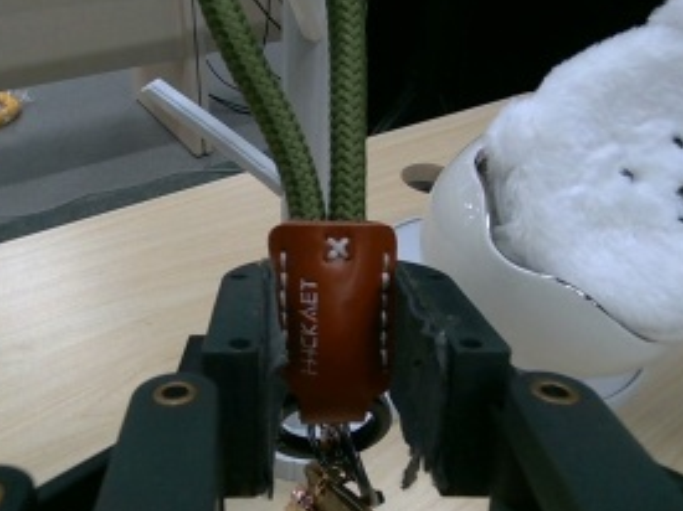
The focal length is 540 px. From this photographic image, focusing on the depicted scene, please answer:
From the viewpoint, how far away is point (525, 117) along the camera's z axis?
0.230 metres

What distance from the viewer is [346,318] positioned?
8.8 cm

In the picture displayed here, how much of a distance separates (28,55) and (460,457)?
152.1cm

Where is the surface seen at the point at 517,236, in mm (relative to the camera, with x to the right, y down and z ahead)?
(71, -7, 228)

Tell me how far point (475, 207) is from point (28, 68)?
1411mm

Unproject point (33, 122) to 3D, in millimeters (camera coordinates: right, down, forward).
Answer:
(-1112, -481, 1842)

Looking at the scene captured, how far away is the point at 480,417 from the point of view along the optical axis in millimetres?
75

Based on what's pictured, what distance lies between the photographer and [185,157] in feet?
5.686

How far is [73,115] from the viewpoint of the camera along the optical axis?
1901mm

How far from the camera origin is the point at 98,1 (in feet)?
4.203

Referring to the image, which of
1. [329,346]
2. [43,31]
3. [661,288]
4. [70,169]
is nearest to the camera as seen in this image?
[329,346]

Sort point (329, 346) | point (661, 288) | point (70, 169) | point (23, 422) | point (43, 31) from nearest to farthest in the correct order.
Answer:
point (329, 346) < point (661, 288) < point (23, 422) < point (43, 31) < point (70, 169)

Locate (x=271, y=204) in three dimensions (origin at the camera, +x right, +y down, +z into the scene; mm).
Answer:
(-54, -39, 410)

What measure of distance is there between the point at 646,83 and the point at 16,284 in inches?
13.75

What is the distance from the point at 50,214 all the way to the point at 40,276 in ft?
4.194

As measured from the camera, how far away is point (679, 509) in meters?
0.053

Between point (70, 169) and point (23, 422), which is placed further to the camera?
point (70, 169)

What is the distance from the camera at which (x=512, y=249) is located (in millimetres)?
230

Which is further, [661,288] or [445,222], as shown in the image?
[445,222]

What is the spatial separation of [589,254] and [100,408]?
0.761 feet

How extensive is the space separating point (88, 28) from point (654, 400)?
4.734 ft

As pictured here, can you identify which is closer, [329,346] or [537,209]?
[329,346]

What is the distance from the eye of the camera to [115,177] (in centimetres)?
160.9
